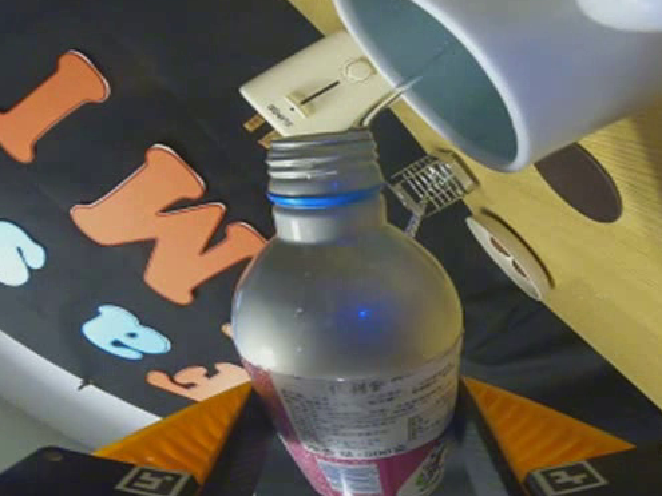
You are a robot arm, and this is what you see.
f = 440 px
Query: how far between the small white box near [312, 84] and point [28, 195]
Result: about 70.0 centimeters
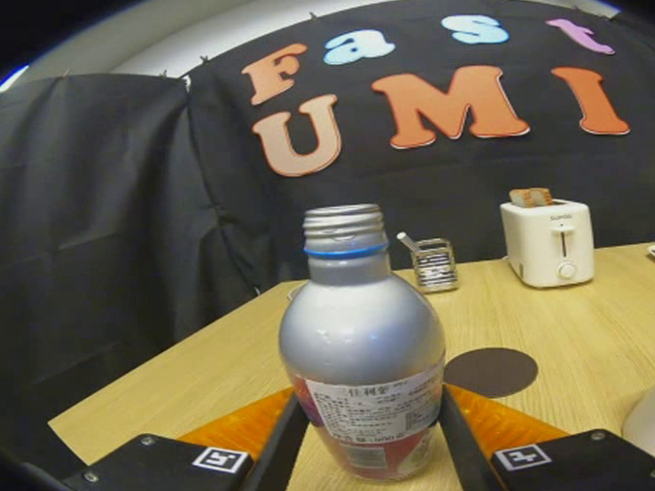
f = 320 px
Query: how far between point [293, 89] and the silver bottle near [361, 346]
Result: about 114.1 centimeters
